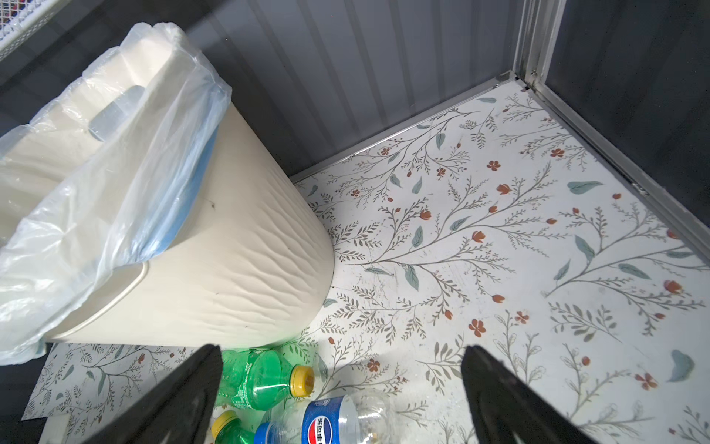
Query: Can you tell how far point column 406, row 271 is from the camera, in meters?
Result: Estimated at 0.340 meters.
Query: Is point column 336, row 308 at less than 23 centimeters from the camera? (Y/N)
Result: N.
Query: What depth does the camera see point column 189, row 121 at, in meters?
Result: It's about 0.157 meters away.
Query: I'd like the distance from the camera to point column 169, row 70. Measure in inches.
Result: It's about 6.1 inches away.
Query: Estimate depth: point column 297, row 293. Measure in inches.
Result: Depth: 12.0 inches.
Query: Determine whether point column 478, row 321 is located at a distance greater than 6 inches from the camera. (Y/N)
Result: Y.
